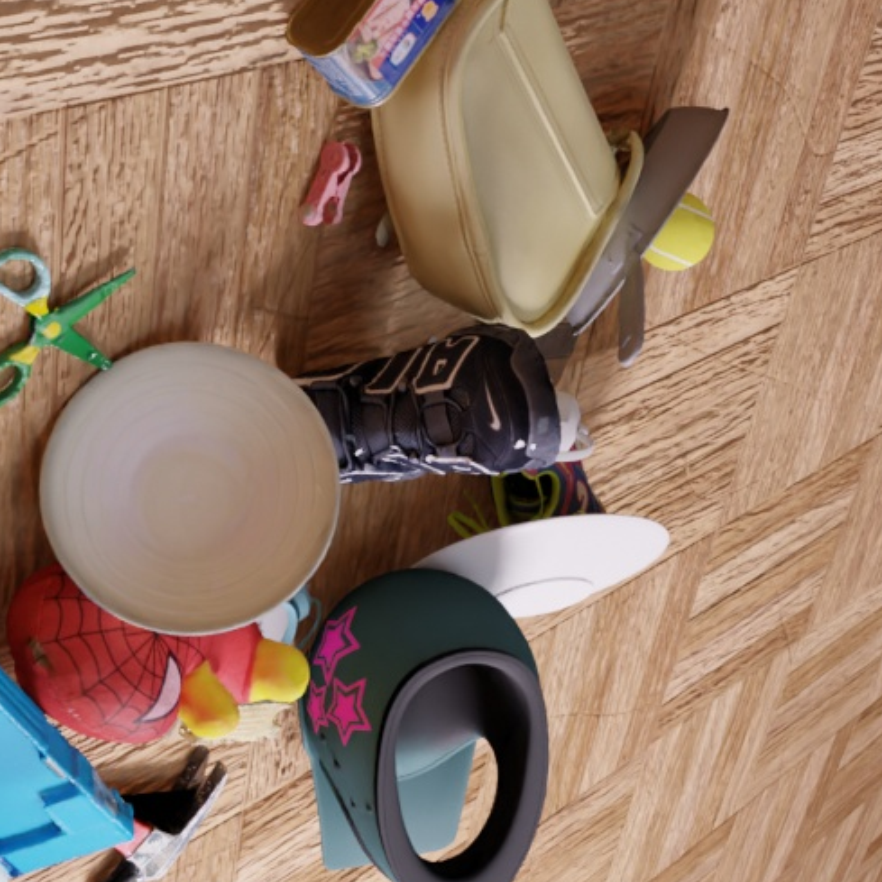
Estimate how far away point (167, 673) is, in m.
1.009
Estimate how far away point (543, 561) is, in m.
1.343
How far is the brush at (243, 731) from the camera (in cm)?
123.8
